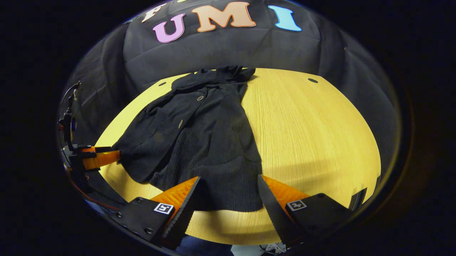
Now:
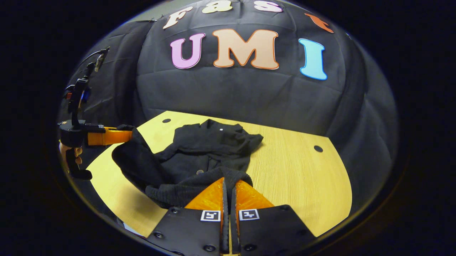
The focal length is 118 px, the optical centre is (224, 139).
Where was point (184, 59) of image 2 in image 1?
[169, 35]
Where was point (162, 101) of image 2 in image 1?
[155, 74]
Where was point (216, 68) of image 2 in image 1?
[200, 33]
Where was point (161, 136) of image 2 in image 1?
[161, 92]
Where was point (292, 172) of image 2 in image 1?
[292, 91]
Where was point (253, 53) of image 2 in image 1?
[230, 18]
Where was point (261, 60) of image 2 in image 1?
[239, 21]
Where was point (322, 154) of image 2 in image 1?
[318, 84]
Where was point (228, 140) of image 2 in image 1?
[223, 74]
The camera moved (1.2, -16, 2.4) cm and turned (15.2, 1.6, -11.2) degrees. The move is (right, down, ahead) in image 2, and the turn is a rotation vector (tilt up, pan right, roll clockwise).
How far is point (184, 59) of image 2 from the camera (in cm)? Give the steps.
In image 1: (169, 35)
Lens distortion: too large to triangulate
Depth: about 55.2 cm
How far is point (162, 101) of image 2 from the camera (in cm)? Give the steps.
In image 1: (155, 74)
Lens distortion: too large to triangulate
Depth: about 77.6 cm
